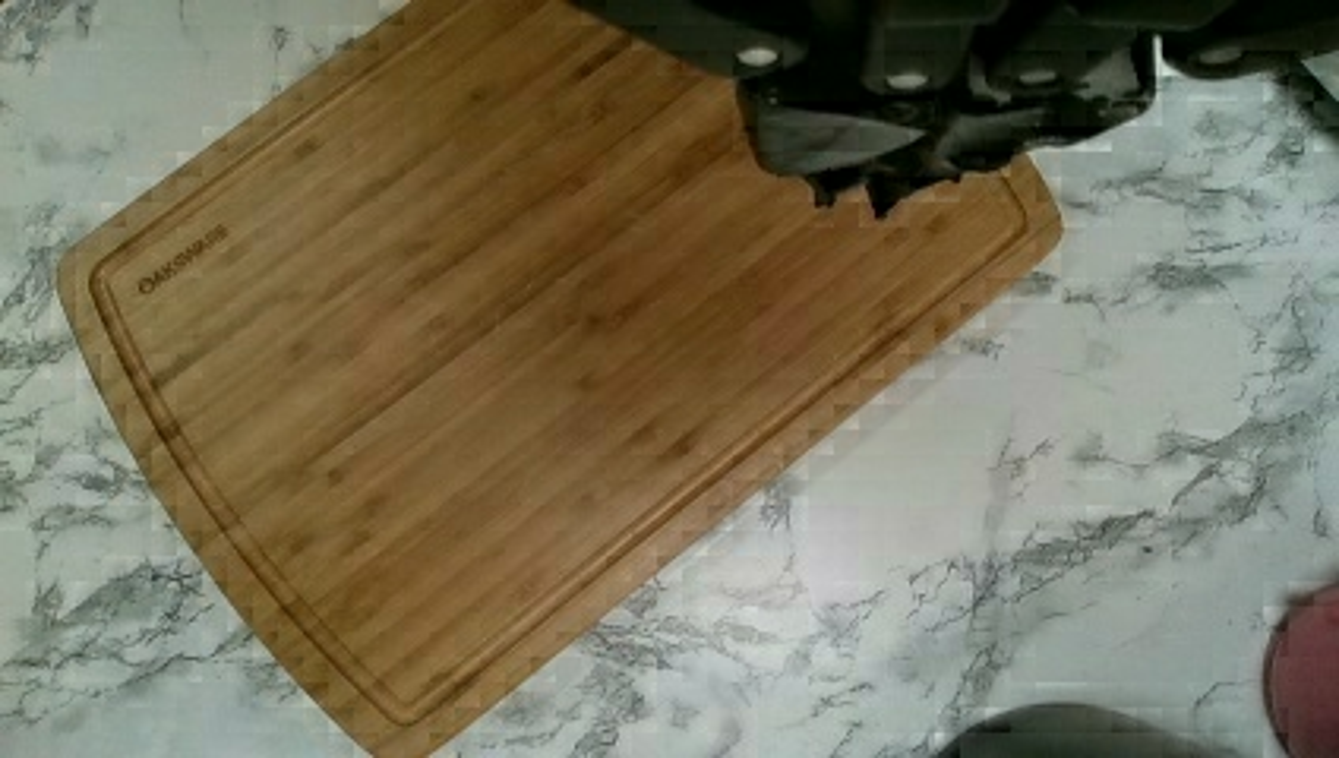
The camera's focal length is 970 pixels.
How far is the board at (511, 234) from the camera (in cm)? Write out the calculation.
Actual size ≈ 29.3 cm
Edges: (357, 43), (732, 507)
Size in pixels = √((732 - 357)² + (507 - 43)²) = 597 px
Depth = focal length × actual size / size in pixels = 970 × 29.3 / 597 = 47.6 cm
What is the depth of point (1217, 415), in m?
0.462
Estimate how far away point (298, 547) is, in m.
0.438
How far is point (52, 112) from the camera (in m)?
0.486
